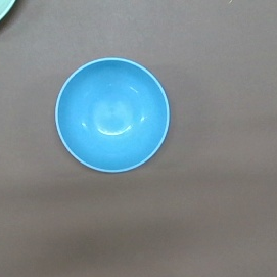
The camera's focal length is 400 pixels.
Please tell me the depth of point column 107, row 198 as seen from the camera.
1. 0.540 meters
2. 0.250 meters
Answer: 1
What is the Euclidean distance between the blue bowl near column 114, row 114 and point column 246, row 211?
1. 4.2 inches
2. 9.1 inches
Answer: 2
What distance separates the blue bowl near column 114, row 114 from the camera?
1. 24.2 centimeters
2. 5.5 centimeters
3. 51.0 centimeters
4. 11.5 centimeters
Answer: 3
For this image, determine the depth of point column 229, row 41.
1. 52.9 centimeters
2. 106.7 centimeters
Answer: 1
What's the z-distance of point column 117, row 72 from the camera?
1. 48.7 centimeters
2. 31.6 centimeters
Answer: 1
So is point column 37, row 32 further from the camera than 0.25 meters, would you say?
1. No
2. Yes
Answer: 2
